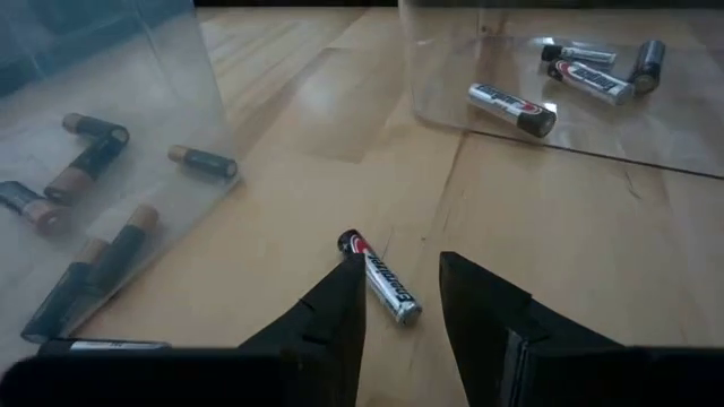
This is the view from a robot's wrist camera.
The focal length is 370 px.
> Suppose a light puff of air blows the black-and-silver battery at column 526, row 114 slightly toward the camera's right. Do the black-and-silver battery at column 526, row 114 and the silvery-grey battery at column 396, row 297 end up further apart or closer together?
further apart
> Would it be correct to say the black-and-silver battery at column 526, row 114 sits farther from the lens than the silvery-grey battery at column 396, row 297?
yes
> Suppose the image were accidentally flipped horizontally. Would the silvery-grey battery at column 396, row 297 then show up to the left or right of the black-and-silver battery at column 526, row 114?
right
